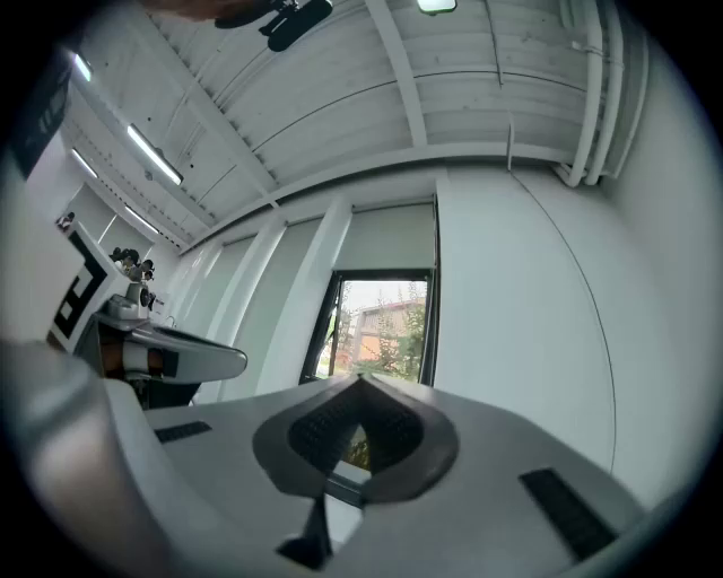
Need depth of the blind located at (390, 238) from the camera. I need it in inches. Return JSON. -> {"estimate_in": 46.8}
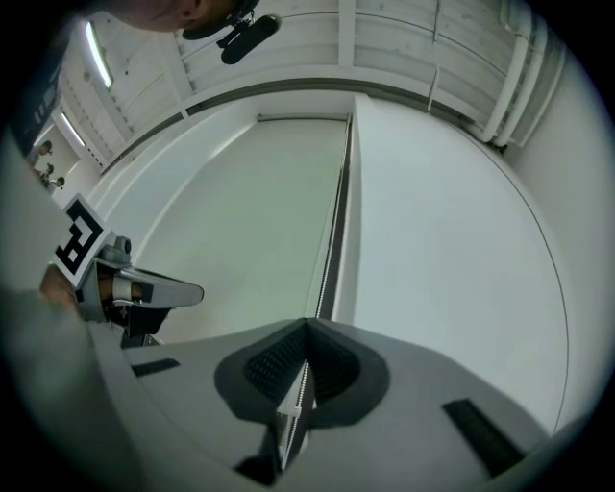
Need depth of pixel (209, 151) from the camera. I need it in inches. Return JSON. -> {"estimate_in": 24.7}
